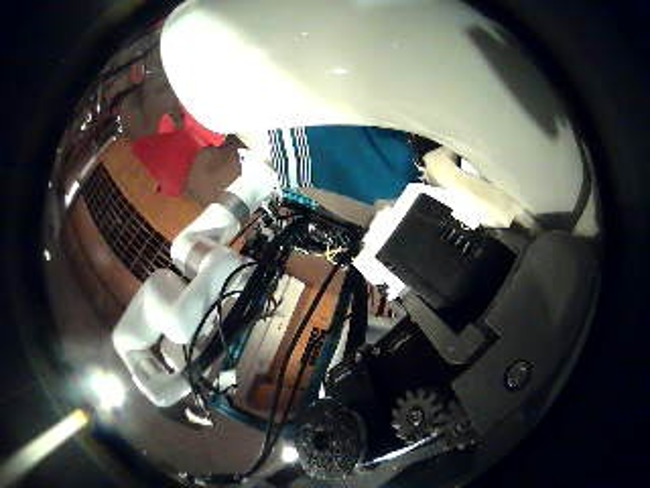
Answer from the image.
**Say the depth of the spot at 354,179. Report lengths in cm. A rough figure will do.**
It's 25 centimetres away.

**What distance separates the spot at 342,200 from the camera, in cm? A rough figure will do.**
It's 31 centimetres away.

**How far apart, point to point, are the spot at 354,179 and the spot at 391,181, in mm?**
Just about 60 millimetres.

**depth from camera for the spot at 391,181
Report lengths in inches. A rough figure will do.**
Around 9 inches.

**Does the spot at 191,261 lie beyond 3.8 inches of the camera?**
yes

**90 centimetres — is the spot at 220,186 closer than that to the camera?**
no

